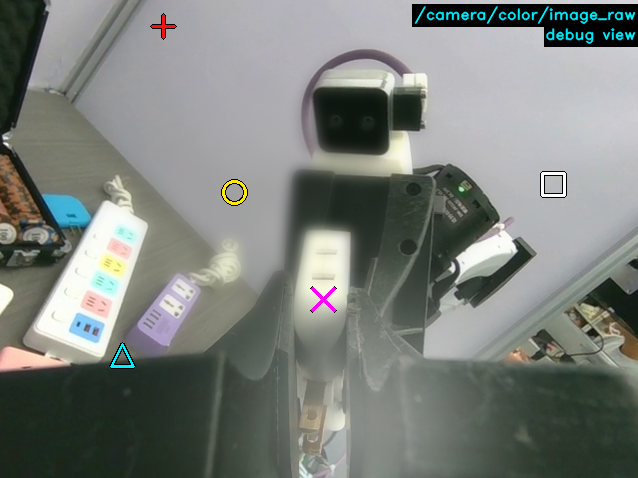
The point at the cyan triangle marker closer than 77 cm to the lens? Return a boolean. True
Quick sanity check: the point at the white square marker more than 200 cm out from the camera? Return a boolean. False
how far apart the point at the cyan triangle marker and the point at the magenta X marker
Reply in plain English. As the crow flies, the point at the cyan triangle marker to the point at the magenta X marker is 50.8 cm.
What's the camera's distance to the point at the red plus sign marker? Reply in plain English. From where the picture was taken, the point at the red plus sign marker is about 88.5 cm away.
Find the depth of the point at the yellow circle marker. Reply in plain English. In camera coordinates, the point at the yellow circle marker has a depth of 92.5 cm.
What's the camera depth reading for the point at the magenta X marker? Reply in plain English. From the viewpoint of this photo, the point at the magenta X marker is 12.8 cm away.
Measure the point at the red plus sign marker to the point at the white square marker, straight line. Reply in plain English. In the real scene, the point at the red plus sign marker and the point at the white square marker are separated by 82.6 cm, point to point.
